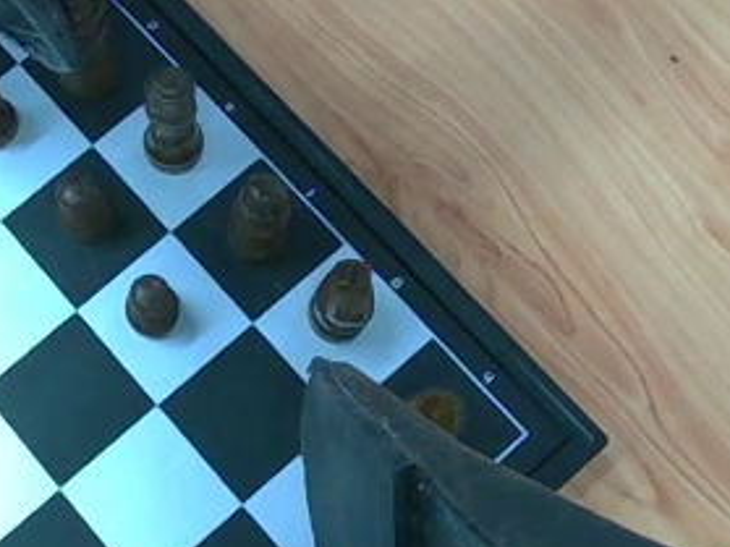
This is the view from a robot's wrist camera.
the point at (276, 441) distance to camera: 31 centimetres
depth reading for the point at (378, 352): 32 centimetres
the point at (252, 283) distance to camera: 32 centimetres
